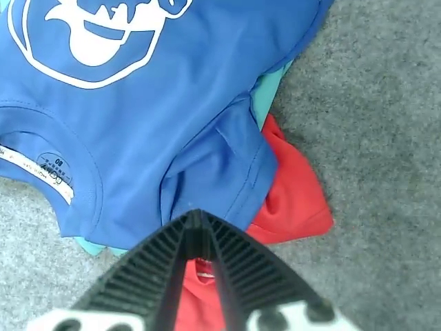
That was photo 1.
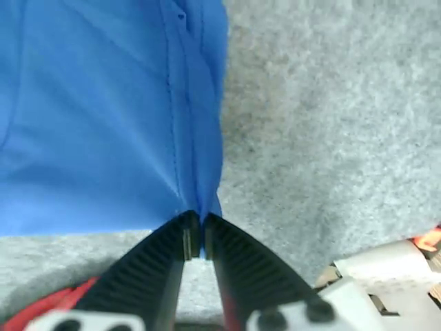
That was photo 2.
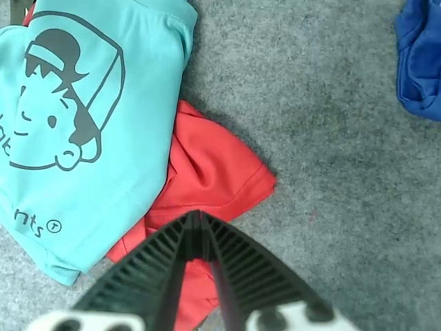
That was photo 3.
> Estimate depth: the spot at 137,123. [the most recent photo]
about 233 mm
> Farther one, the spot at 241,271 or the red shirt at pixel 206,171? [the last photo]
the red shirt at pixel 206,171
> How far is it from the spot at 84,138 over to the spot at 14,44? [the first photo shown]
about 85 mm
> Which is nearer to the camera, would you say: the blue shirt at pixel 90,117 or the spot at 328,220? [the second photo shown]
the blue shirt at pixel 90,117
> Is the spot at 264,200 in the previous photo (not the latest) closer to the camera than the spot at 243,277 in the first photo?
no
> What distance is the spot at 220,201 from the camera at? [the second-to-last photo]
about 182 mm
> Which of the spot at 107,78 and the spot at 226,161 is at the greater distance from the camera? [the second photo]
the spot at 226,161
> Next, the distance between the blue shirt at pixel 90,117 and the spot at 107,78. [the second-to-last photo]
about 20 mm
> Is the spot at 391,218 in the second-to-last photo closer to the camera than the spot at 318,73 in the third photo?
yes
